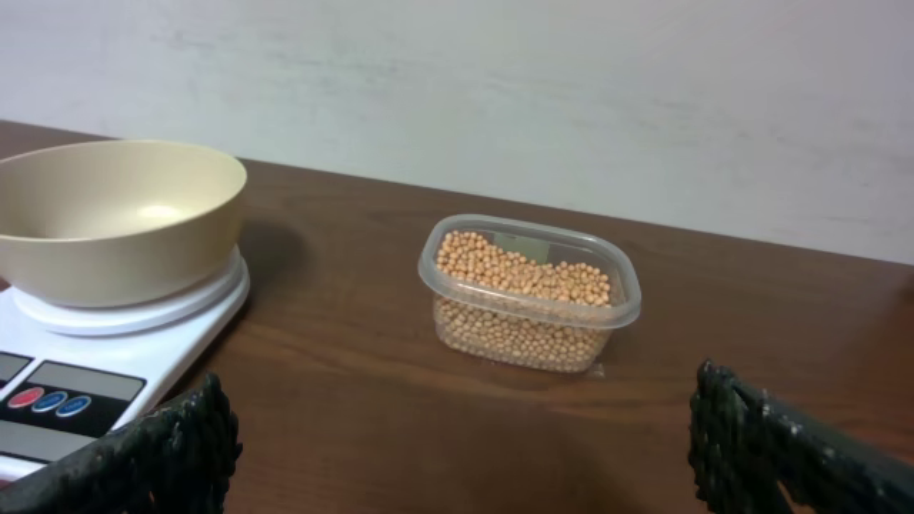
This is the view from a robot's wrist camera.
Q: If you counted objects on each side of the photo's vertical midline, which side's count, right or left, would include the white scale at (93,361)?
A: left
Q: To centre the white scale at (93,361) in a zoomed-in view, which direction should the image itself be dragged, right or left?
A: right
